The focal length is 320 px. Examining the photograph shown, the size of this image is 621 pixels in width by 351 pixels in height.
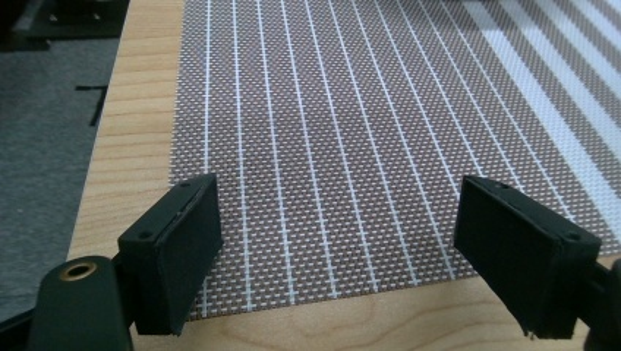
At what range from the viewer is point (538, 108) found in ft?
0.455

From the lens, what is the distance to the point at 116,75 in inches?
5.32

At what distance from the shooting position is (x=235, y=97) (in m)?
0.132

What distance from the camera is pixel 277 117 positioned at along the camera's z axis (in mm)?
128

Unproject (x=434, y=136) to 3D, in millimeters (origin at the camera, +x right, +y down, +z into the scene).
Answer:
(50, -16, 128)

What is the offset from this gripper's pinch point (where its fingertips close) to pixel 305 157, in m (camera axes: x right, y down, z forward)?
(-0.012, -0.014, 0.006)

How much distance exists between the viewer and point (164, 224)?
6.5 centimetres

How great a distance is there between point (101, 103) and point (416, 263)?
104.7 cm

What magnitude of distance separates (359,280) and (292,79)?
88mm

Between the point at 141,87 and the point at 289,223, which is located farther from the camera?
the point at 141,87

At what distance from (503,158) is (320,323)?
9.4 centimetres

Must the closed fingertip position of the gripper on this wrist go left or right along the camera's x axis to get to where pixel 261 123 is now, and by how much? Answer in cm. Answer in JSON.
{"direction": "left", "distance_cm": 2.9}

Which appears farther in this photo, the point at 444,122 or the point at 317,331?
the point at 444,122

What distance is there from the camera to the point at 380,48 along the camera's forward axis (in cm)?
15.3

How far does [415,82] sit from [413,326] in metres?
0.101

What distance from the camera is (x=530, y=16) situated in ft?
0.572

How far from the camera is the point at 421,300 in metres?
0.096

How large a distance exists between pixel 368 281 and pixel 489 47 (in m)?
0.135

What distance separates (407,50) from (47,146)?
0.989 meters

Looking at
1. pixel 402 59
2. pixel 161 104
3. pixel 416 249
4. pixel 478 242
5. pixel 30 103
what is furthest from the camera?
pixel 30 103

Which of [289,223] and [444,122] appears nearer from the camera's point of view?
[289,223]

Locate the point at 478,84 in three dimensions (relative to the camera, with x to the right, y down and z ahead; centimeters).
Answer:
(7.6, -4.2, 14.4)

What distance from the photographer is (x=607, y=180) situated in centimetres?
12.1

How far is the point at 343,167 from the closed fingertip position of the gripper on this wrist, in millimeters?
12

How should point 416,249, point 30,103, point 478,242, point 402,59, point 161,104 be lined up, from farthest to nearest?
1. point 30,103
2. point 402,59
3. point 161,104
4. point 416,249
5. point 478,242

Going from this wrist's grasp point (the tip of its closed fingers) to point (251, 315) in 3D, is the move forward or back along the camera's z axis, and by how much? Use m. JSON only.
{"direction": "back", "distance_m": 0.022}

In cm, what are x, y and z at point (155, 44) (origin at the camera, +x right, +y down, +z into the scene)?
(-7.1, -6.1, 14.6)
